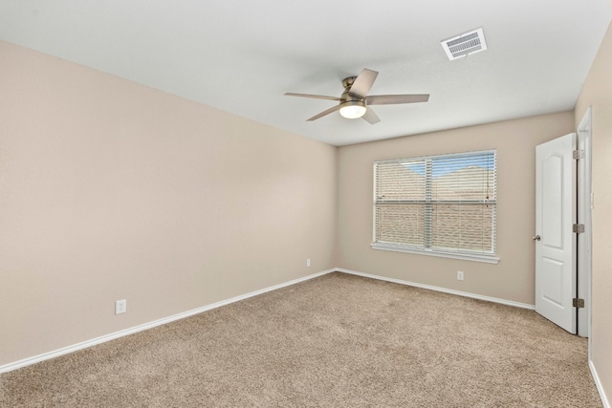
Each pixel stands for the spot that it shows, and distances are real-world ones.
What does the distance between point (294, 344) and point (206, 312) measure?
1.28 m

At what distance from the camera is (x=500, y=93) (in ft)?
9.48

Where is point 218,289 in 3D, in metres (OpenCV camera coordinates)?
(-1.08, 1.05, 3.56)

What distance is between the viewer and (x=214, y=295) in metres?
3.52

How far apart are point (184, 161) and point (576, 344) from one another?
4.25m

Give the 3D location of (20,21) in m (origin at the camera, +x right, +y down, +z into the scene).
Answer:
(-1.86, -1.19, 1.88)

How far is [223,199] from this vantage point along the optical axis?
3.60 metres

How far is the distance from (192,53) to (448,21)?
1.82 metres

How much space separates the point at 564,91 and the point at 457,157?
1.47 metres

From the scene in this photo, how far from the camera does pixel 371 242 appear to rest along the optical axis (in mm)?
5035

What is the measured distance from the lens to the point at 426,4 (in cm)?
165

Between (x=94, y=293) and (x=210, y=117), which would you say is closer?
(x=94, y=293)

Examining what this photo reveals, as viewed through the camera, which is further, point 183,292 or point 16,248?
point 183,292

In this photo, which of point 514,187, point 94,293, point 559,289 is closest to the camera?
point 94,293

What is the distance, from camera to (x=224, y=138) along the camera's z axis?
3.61m

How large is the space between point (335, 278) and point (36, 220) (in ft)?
12.8

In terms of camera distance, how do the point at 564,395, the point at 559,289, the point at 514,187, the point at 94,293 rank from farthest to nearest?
the point at 514,187
the point at 559,289
the point at 94,293
the point at 564,395

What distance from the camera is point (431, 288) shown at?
4.34 m

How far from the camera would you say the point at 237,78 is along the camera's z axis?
267cm

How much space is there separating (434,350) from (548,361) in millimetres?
864

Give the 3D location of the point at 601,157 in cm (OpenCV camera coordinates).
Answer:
(202, -32, 197)

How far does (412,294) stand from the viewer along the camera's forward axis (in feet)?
13.4

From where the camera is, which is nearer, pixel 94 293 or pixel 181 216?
pixel 94 293
